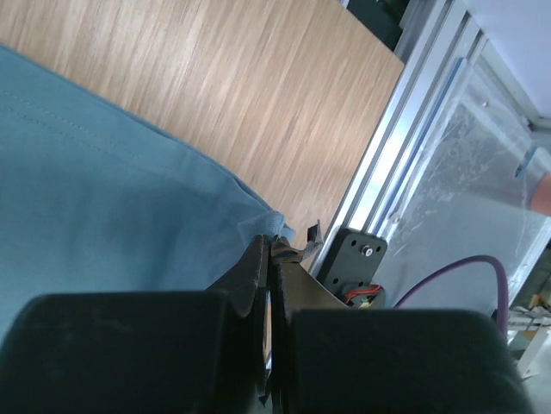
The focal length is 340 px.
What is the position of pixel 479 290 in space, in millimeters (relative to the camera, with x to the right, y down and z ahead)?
(329, 135, 540)

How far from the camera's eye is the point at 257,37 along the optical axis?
8.02 inches

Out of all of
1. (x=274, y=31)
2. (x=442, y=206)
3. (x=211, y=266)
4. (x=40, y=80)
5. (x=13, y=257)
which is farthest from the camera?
(x=442, y=206)

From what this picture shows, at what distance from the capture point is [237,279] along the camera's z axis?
9.6 cm

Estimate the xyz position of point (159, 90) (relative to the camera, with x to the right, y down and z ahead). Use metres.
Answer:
(-0.065, -0.064, 0.186)

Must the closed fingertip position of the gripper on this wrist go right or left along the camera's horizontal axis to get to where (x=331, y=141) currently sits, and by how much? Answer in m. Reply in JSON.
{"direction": "right", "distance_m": 0.045}

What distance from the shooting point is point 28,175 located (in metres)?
0.17

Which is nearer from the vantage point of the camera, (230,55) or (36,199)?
(36,199)

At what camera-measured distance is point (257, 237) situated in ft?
0.48

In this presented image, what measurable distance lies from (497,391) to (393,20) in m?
0.32

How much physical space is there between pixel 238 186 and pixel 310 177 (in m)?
0.07

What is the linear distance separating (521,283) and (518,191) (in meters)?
0.27

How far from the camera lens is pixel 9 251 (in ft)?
0.57

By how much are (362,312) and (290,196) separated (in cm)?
23.0

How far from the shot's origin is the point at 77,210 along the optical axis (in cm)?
18.1

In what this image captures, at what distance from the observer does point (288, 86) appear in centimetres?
22.8

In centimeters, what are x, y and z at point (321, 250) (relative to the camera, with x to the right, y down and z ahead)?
(4.1, 4.0, 30.7)

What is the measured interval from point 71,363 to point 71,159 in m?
0.17

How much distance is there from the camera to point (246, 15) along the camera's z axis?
0.20 m

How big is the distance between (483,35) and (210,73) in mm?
278

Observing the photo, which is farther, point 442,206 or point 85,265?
point 442,206

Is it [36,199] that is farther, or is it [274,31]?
[274,31]

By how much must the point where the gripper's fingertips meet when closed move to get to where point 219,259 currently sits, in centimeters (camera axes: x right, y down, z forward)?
(-3.8, 1.9, 9.0)

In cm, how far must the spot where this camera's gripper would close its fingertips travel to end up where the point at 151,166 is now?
9.1

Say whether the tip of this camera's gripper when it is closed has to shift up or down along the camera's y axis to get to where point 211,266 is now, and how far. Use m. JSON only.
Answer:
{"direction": "down", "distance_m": 0.025}

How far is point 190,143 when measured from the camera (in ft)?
0.68

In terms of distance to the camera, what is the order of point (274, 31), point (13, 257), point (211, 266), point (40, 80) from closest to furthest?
point (40, 80), point (13, 257), point (274, 31), point (211, 266)
